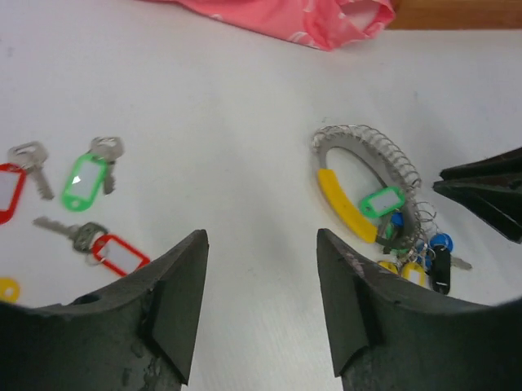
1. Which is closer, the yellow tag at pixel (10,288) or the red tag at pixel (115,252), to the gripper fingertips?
the red tag
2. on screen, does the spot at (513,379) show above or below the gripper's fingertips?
below
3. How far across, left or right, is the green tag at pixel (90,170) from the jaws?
13.7 cm to the left
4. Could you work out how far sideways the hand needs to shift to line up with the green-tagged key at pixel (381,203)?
11.3 cm to the right
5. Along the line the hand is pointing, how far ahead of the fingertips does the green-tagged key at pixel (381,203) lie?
~10.6 cm
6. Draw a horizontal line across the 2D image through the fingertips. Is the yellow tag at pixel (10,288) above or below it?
below
